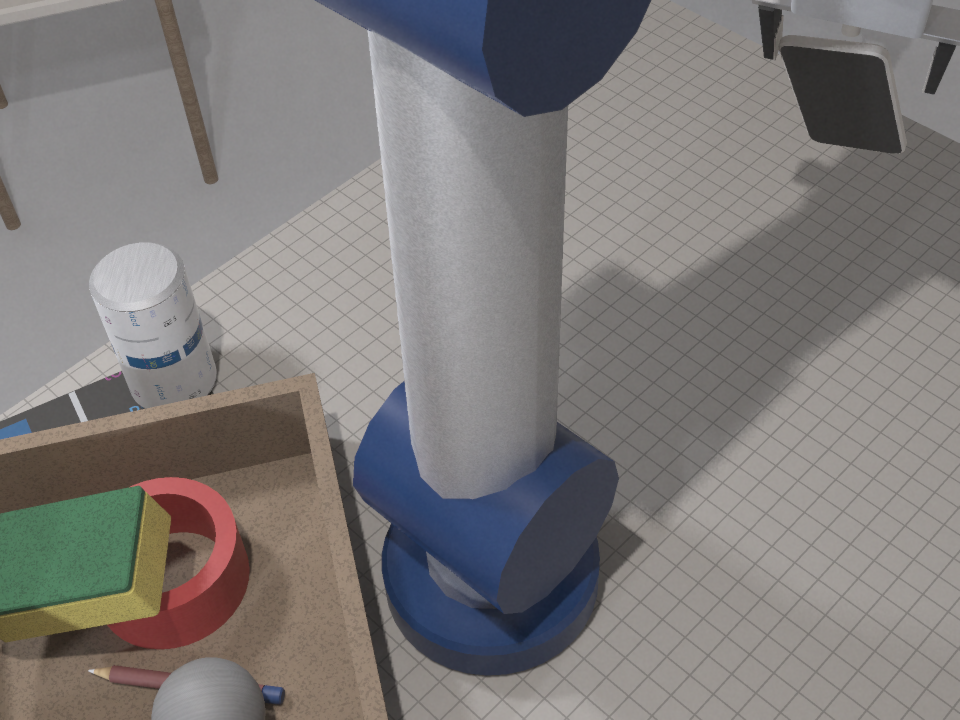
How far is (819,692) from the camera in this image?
2.604 ft

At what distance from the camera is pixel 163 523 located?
2.626ft

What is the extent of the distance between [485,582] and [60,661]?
0.304m

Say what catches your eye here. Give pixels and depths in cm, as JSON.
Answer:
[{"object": "phone", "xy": [845, 92], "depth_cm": 89.3}]

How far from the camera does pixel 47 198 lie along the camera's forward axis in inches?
96.91

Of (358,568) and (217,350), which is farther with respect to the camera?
(217,350)

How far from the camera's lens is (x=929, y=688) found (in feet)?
2.600

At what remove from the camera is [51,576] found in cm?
76.3

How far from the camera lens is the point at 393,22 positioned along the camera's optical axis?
469 mm

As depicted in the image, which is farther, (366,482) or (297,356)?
(297,356)

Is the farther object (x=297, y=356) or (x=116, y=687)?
(x=297, y=356)

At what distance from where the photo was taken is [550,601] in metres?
0.803

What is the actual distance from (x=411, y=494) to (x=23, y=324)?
170.9 centimetres

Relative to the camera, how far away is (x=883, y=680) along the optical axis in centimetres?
79.7

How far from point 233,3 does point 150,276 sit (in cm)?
213.5

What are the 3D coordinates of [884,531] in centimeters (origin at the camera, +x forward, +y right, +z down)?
(86.6, 27.5, 11.7)

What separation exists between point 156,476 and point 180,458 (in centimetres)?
2.5

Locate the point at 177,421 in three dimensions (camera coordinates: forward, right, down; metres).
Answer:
(0.862, -0.205, 0.042)
